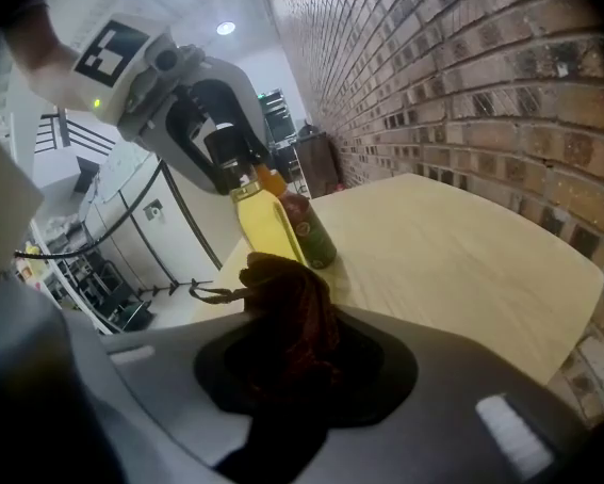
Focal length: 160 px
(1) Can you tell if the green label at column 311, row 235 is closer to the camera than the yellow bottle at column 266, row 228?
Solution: Nope.
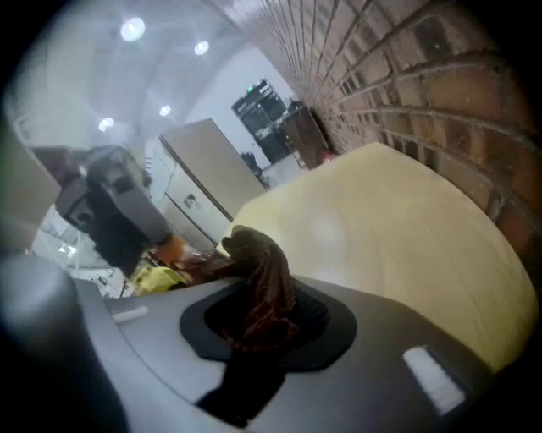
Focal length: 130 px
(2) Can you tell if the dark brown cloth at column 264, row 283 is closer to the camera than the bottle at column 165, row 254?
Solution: Yep.
